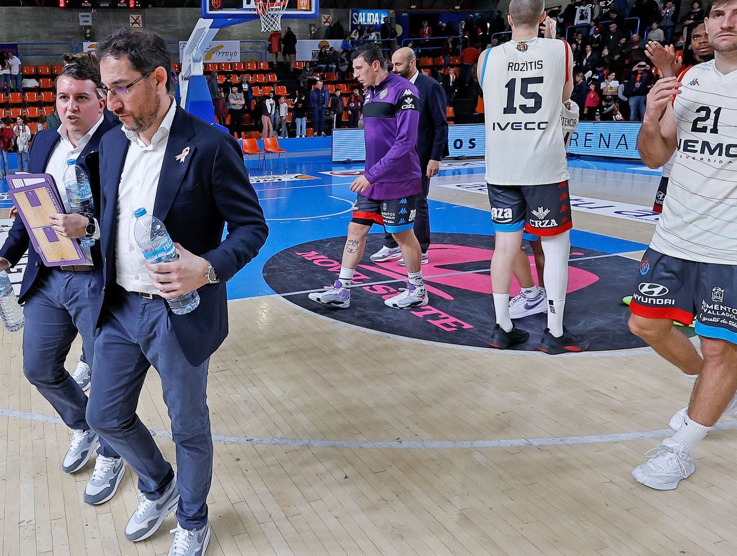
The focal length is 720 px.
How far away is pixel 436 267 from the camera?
7.25m

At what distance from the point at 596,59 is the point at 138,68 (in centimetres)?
1916

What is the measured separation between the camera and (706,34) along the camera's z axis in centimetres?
352

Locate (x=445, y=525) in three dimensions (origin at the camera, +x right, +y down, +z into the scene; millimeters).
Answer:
(317, 1016, 2984)

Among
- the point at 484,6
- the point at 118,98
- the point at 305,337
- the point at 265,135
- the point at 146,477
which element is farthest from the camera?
the point at 484,6

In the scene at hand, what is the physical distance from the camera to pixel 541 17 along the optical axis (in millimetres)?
4498

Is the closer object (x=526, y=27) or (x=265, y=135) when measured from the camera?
(x=526, y=27)

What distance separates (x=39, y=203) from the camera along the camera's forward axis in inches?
107

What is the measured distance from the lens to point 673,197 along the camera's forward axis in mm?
3106

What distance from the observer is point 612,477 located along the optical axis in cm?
332

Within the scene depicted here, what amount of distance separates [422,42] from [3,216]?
1933cm

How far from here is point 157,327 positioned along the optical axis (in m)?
2.54

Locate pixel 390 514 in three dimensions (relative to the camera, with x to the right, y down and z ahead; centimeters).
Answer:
(9, 100, 308)

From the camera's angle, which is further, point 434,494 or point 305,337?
point 305,337

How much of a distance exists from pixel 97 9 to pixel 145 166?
25.8 metres

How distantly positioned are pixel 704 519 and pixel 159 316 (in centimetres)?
233

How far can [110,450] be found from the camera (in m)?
3.29

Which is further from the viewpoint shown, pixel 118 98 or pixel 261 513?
pixel 261 513

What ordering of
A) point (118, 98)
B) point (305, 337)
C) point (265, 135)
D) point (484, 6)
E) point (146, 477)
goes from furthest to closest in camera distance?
point (484, 6)
point (265, 135)
point (305, 337)
point (146, 477)
point (118, 98)

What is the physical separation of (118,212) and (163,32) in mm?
26105

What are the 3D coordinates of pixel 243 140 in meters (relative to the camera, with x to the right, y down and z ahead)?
(-3.14, -3.45, 17.93)

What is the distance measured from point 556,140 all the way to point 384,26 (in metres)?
22.2

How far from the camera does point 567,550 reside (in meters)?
2.80
